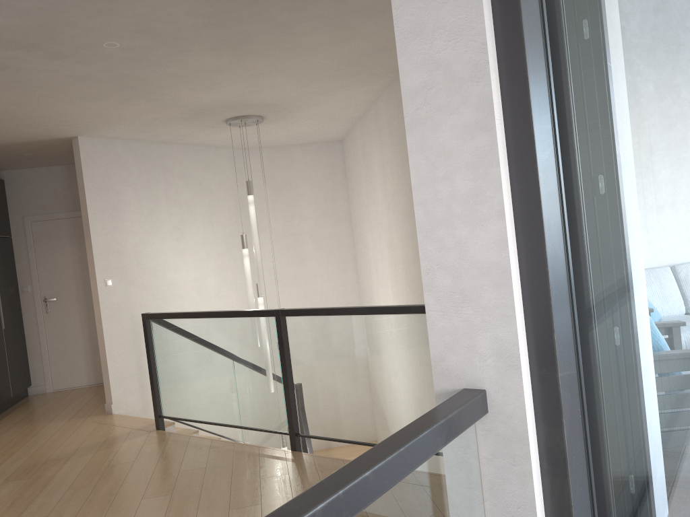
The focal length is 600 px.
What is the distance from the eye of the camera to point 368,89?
204 inches

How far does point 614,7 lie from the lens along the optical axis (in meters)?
1.18

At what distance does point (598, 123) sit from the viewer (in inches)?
47.8

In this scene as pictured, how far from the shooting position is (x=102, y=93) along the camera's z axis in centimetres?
440

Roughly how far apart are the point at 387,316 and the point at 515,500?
244 centimetres

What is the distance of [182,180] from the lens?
668 centimetres

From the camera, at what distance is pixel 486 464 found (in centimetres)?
125

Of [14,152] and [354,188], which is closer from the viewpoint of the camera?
[14,152]

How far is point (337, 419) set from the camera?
396 centimetres

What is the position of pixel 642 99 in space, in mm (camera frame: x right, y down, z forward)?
(580, -309, 1164)

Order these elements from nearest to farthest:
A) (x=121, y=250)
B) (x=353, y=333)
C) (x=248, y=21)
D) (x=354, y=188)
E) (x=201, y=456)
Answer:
(x=248, y=21) < (x=353, y=333) < (x=201, y=456) < (x=121, y=250) < (x=354, y=188)

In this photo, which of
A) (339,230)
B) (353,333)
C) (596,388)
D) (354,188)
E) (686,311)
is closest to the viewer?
(686,311)

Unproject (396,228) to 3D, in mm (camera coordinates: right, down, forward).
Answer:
(471, -274, 5465)

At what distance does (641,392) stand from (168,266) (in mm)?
5797

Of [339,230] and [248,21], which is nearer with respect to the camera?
[248,21]

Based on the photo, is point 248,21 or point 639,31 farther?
point 248,21

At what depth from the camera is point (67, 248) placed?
284 inches

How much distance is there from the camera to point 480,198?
3.93 ft

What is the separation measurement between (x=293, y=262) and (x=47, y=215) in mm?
3001

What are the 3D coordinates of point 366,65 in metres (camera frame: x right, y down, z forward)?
(0.16, -1.44, 4.45)

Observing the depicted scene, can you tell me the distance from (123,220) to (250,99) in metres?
1.98

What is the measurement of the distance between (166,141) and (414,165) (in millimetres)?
5694

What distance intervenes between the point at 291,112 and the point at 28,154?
2896 millimetres
